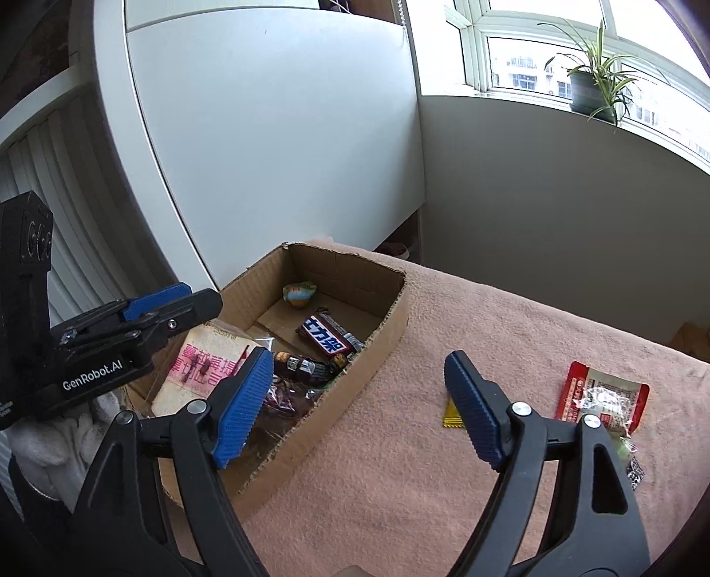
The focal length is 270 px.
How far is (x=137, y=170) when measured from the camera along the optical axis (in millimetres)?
196

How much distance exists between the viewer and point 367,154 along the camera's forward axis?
1.659 ft

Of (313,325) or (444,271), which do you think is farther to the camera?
(444,271)

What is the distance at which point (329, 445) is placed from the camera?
18.7 centimetres

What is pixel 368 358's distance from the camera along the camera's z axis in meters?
0.200

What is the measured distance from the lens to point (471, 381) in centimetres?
8.8

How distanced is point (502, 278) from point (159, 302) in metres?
0.834

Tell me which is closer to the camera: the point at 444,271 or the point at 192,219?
the point at 192,219

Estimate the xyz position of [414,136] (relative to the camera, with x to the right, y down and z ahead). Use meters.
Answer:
(0.151, -0.369, 0.626)

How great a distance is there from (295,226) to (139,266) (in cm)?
26.7

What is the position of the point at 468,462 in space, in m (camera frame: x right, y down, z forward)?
(0.084, 0.137, 0.159)

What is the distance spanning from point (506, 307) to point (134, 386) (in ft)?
1.291

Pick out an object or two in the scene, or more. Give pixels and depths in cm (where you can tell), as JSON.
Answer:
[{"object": "red-and-clear packet", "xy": [598, 399]}, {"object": "pink cloth", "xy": [443, 487], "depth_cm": 14.8}, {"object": "small dark sachet", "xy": [635, 472]}, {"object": "yellow candy", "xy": [452, 415]}]

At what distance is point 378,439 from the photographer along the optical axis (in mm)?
187

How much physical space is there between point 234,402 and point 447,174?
29.22 inches

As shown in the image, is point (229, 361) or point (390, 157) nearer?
point (229, 361)

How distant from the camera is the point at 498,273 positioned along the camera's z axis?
0.749 metres

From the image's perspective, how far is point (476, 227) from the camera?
2.342 feet
